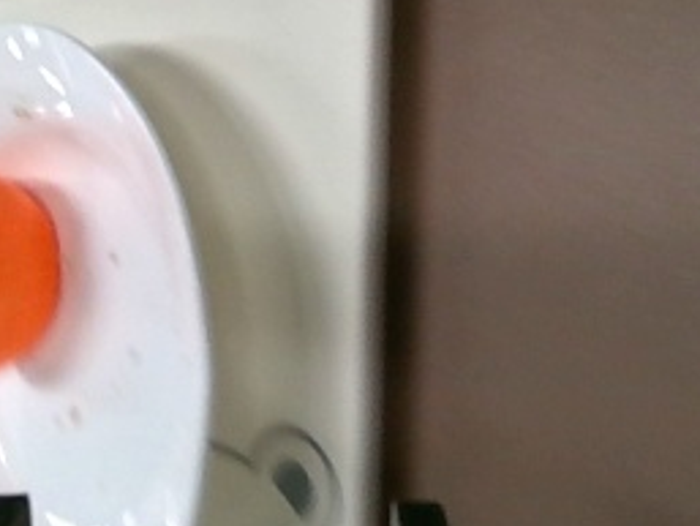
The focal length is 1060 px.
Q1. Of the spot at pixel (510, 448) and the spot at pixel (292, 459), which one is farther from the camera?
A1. the spot at pixel (292, 459)

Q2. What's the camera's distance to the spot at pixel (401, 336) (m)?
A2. ~0.285 meters

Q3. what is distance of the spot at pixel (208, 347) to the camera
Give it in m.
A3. ~0.303 meters

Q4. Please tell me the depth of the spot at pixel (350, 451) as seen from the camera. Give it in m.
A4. ~0.294 meters

